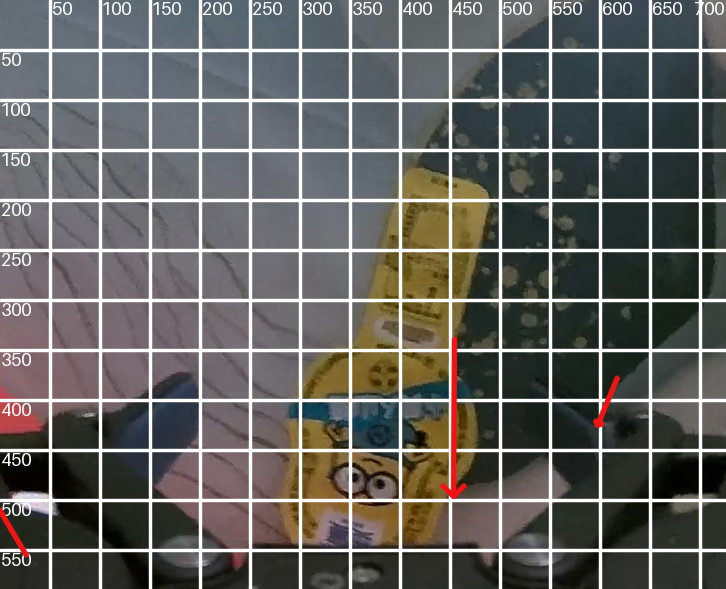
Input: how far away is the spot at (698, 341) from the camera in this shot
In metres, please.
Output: 0.16 m
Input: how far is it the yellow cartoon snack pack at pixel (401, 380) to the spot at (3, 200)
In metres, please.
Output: 0.16 m
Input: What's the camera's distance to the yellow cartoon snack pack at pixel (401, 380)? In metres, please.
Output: 0.16 m
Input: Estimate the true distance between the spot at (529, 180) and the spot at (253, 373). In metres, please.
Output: 0.10 m
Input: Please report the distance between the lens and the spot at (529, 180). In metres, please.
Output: 0.17 m
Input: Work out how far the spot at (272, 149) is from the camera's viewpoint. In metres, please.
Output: 0.18 m
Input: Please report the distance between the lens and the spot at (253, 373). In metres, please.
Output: 0.18 m
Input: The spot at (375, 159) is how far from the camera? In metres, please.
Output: 0.18 m
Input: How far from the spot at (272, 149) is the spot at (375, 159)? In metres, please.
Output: 0.03 m
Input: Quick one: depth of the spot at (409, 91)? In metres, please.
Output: 0.17 m
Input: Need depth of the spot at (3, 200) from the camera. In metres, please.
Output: 0.19 m
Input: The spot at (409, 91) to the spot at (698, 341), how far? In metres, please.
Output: 0.12 m
